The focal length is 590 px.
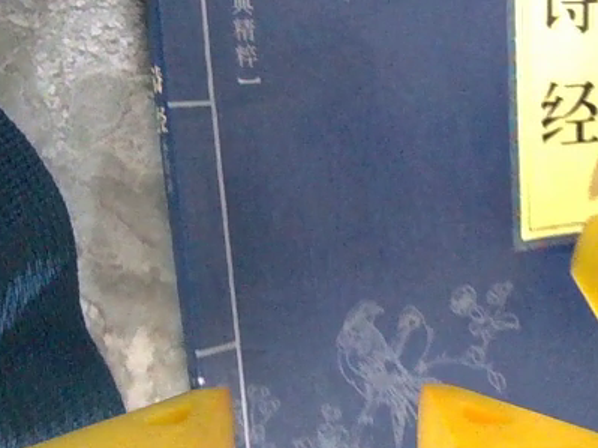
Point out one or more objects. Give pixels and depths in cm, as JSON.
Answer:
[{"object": "bag strap", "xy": [9, 273], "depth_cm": 10.8}, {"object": "yellow label", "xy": [565, 48], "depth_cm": 14.4}]

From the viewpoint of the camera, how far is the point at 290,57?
0.122 metres

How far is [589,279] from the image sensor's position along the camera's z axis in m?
0.132

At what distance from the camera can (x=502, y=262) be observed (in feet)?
0.478

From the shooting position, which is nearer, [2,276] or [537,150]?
[2,276]

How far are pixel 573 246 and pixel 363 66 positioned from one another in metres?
0.074

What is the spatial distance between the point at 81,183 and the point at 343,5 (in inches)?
2.62

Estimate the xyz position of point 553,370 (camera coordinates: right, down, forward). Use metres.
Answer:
(0.067, 0.039, 0.154)

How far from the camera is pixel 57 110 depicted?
0.370ft

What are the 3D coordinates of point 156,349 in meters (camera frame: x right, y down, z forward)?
(-0.030, 0.026, 0.125)

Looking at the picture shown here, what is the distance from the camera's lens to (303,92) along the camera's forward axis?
124 millimetres

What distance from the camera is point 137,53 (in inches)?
4.64

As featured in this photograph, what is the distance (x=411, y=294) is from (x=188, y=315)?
51 millimetres

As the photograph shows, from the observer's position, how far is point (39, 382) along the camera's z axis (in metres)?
0.113

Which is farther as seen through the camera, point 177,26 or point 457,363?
point 457,363

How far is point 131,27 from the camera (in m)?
0.117
